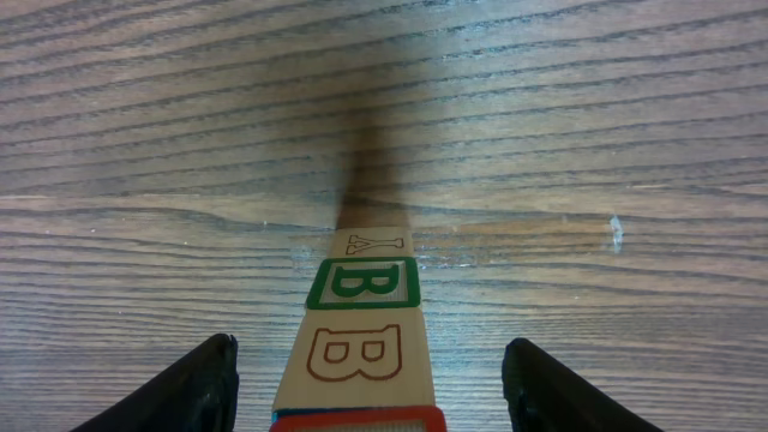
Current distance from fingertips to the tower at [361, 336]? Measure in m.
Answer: ~0.014 m
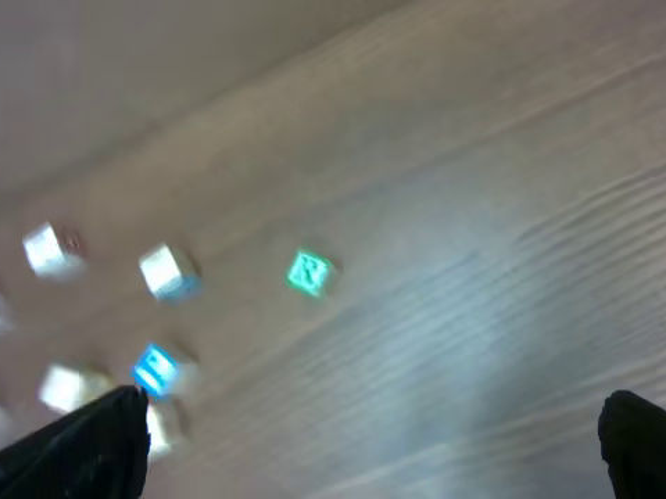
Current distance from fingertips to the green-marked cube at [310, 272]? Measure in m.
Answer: ~0.257 m
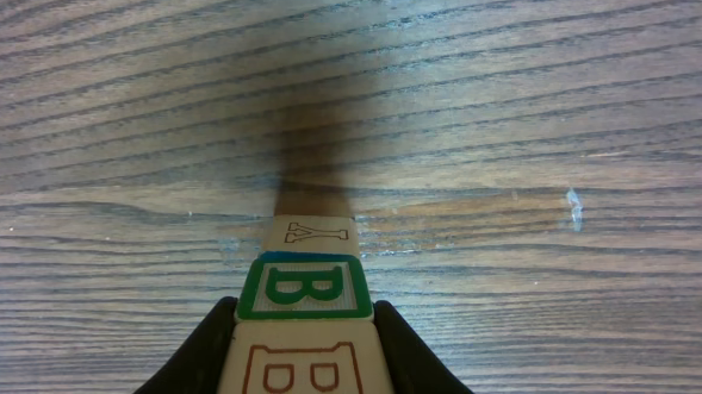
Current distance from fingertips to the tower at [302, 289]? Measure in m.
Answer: ~0.010 m
